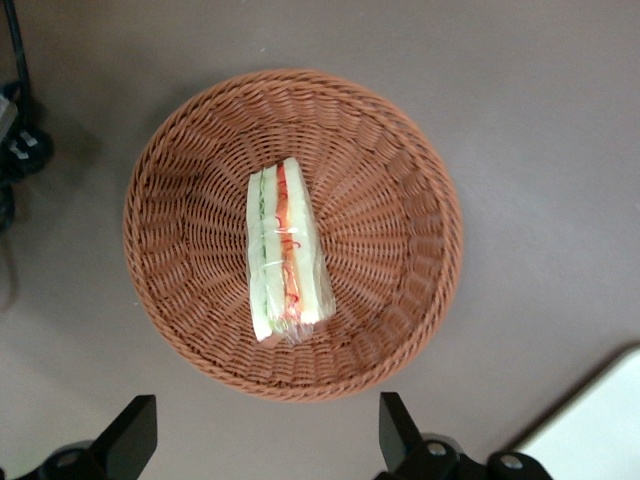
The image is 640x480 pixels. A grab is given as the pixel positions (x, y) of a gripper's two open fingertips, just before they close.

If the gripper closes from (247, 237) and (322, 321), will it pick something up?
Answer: No

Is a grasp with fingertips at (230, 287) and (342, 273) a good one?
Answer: Yes

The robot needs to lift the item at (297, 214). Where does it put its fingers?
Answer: [[237, 289], [335, 269]]

